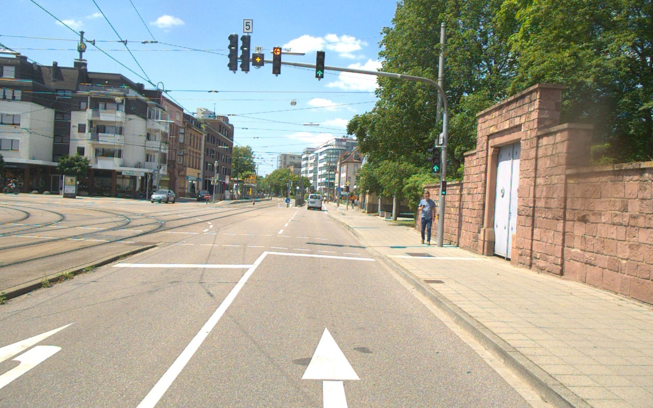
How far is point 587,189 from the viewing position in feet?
34.5

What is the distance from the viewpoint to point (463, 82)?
92.8 feet

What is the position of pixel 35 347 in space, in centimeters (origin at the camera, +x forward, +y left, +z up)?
(567, 278, -131)

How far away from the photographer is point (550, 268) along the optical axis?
11867mm

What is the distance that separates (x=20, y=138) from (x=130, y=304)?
69.6m

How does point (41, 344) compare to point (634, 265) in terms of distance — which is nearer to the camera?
point (41, 344)

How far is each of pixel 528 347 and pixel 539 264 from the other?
7319 mm

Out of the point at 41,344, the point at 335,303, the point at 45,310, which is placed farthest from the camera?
the point at 335,303

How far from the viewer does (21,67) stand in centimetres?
7132

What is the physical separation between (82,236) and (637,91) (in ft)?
55.1

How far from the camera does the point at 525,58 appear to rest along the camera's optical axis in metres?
19.7

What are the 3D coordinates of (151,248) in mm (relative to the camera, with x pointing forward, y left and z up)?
(14966, 4437, -1084)

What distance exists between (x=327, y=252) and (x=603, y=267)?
765 cm

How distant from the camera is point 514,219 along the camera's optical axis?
14.9 metres

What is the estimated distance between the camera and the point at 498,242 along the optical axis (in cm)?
1607

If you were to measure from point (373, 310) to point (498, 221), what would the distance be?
9255 millimetres

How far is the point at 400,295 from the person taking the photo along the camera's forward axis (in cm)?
920

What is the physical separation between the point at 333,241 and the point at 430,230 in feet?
11.2

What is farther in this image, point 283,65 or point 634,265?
point 283,65

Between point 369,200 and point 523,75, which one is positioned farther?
point 369,200

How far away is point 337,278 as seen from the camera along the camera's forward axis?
1085 cm

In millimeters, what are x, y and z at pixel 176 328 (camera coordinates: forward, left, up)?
(6470, 1636, -1301)

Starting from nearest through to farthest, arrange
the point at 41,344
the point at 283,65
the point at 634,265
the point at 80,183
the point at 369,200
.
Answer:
the point at 41,344
the point at 634,265
the point at 283,65
the point at 369,200
the point at 80,183
